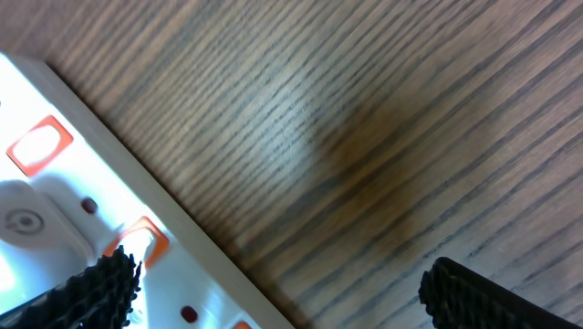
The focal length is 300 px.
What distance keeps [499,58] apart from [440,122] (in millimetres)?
29

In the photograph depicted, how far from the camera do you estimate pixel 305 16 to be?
11.5 cm

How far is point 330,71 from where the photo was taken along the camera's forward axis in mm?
115

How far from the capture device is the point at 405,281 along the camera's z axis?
119 millimetres

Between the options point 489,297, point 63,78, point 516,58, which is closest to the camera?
point 489,297

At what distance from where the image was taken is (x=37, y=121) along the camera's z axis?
0.113 metres

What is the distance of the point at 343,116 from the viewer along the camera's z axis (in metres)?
0.116

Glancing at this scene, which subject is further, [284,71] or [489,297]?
[284,71]

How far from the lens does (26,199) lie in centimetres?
9.4

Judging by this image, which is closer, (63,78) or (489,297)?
(489,297)

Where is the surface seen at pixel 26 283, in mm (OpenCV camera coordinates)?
(-75, 34, 83)

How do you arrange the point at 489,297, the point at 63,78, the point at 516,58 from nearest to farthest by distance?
1. the point at 489,297
2. the point at 516,58
3. the point at 63,78

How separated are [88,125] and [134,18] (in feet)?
0.163

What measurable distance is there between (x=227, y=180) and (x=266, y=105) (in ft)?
0.117

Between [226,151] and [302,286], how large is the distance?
6.6 cm

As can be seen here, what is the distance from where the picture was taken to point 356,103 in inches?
4.52

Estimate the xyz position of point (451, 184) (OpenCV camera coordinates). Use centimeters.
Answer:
(6.0, 0.7, 11.2)

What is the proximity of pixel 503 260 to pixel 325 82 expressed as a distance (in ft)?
0.314

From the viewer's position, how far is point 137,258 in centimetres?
10.9

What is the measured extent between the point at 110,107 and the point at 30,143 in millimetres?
33

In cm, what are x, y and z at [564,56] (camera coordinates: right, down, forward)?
(9.4, -3.7, 10.2)

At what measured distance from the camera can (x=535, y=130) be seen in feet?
0.347
